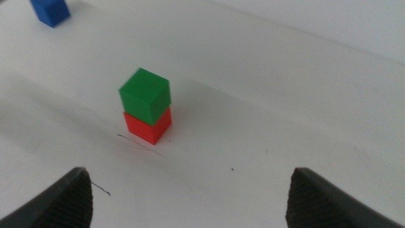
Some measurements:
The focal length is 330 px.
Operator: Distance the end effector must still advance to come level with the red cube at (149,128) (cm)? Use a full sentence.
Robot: The approach depth from the fingertips to the red cube at (149,128) is about 31.3 cm.
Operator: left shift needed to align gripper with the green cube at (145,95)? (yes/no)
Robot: Yes.
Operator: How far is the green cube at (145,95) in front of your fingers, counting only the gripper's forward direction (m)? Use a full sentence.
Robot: In the pointing direction, the distance still to close between the jaws and the green cube at (145,95) is 0.281 m.
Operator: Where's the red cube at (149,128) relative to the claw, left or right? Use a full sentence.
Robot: Horizontally, the red cube at (149,128) is offset from the gripper to the left.
